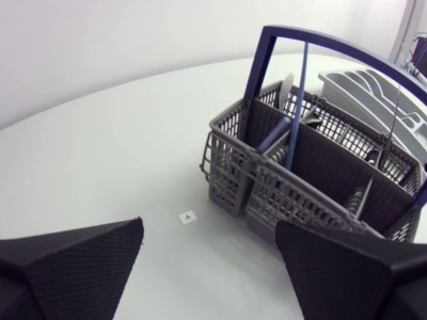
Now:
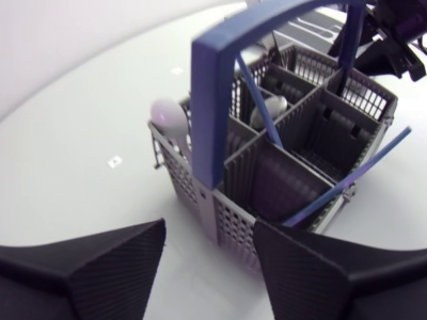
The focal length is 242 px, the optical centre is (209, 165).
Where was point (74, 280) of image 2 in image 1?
on the gripper
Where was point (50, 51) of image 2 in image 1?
[127, 51]
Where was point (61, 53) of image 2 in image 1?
[138, 57]
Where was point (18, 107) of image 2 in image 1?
[75, 98]
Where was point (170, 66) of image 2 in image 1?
hidden
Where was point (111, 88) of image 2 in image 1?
[190, 119]
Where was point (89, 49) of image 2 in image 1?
[168, 62]
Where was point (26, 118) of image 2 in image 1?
[83, 117]
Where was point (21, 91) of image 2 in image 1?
[84, 82]
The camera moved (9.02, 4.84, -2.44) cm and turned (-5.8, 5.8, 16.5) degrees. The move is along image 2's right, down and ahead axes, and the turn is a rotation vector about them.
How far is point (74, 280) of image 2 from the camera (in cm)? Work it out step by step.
Same point in image 1: it moves with the camera, so can't triangulate
Estimated depth ~ 4.1 cm
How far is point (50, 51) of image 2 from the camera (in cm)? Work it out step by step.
Same point in image 1: (127, 51)
Lens distortion: too large to triangulate
Estimated depth ~ 45.4 cm
